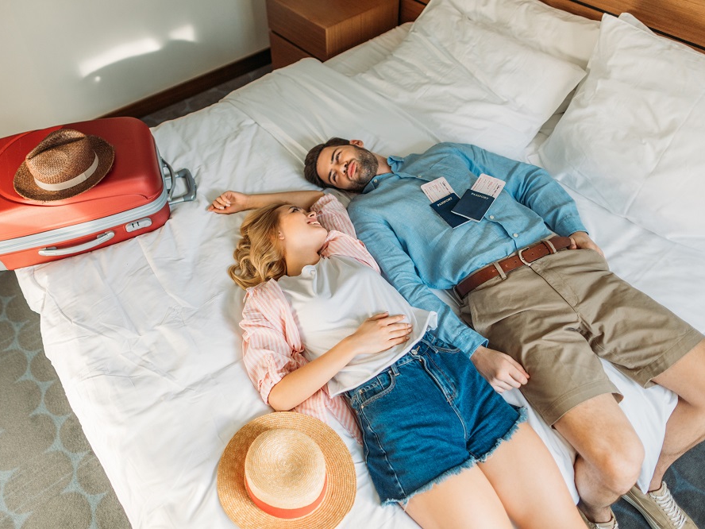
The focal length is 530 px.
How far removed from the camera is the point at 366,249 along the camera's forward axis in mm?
1651

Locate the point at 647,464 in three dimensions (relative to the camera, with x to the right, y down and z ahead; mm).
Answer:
(782, 530, 1429)

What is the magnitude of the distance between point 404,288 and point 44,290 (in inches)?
44.7

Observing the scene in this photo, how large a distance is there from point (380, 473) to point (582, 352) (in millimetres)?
632

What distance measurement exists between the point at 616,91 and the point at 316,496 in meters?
1.63

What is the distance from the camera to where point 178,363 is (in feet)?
4.75

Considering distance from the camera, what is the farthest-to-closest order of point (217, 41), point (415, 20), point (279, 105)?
point (217, 41) > point (415, 20) > point (279, 105)

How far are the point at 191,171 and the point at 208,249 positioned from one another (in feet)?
1.44

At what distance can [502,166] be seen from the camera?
1.91 m

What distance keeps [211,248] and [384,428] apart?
0.84 m

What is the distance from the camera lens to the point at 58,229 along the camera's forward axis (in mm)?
1645

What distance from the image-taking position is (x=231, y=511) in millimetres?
1170

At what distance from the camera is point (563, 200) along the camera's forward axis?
1.81 m

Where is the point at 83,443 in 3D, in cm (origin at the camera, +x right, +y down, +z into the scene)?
(-97, 64, 189)

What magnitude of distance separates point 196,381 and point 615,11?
2.07 m

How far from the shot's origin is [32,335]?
2.22 m

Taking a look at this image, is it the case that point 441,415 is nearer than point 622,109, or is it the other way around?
point 441,415

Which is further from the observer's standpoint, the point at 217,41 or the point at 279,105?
the point at 217,41

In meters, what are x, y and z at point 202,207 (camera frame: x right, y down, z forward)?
(-0.53, -0.20, 1.87)

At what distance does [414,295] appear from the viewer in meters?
1.56

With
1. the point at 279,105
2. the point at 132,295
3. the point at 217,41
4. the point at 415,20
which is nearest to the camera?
the point at 132,295

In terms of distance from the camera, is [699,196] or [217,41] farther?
[217,41]

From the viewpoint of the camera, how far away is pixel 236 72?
11.6 ft
